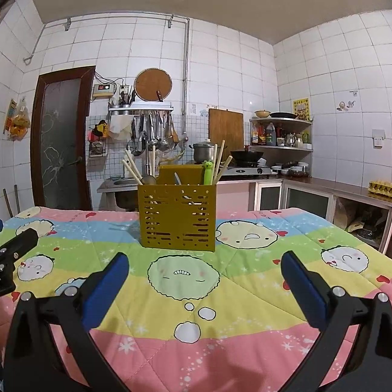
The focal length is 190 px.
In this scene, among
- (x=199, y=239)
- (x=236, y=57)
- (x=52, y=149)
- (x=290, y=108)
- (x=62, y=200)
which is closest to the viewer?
(x=199, y=239)

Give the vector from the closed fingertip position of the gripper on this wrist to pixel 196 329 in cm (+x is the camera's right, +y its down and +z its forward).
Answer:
(-0.8, 10.7, 3.6)

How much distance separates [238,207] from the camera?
1.522m

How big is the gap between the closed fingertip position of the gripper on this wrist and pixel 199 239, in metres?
0.230

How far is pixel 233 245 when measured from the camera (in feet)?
1.187

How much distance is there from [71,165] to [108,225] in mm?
1398

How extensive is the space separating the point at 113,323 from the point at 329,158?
2132 millimetres

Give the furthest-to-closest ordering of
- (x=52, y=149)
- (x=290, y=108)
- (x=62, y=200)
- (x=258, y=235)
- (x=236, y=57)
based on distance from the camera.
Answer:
(x=290, y=108)
(x=236, y=57)
(x=62, y=200)
(x=52, y=149)
(x=258, y=235)

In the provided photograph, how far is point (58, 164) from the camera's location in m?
1.380

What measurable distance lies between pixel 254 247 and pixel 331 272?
159 mm

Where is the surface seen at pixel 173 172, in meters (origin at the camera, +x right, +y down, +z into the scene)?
(-0.049, -0.053, 0.411)

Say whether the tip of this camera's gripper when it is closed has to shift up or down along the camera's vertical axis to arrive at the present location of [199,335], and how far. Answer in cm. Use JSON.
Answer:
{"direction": "down", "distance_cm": 10.9}

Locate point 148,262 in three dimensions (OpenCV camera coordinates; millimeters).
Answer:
(-82, 115, 301)

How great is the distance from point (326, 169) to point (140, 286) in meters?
2.073

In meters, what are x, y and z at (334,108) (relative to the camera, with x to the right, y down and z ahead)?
(1.437, -0.925, 1.388)

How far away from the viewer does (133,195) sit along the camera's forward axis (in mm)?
1201

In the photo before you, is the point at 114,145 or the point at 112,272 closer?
the point at 112,272

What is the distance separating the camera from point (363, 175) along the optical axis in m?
1.219

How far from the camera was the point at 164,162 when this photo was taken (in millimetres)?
1675

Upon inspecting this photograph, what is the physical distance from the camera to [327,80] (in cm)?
135.3

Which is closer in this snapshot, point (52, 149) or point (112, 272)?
point (112, 272)

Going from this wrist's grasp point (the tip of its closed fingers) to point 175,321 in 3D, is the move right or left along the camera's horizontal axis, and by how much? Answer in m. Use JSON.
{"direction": "left", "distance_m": 0.031}

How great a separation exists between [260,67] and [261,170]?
155.5cm

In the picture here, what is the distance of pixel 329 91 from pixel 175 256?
2.194 m

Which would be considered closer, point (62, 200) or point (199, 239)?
point (199, 239)

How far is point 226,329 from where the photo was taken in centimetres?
16.3

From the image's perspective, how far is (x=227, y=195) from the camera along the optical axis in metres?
1.449
